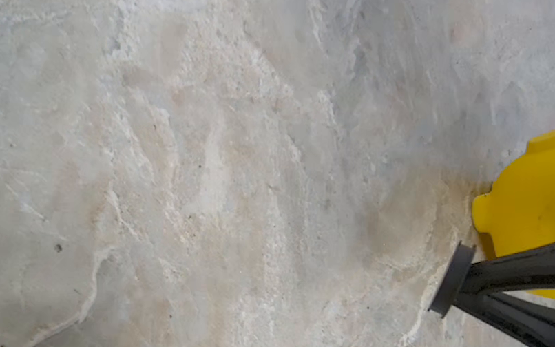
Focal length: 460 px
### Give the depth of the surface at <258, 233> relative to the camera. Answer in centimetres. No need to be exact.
21

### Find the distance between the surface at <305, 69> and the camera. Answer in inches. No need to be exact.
10

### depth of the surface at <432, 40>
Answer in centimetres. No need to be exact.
40

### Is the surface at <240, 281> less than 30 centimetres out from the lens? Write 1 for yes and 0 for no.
1

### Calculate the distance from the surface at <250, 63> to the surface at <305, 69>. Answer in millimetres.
43

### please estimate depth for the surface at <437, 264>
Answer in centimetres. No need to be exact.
34

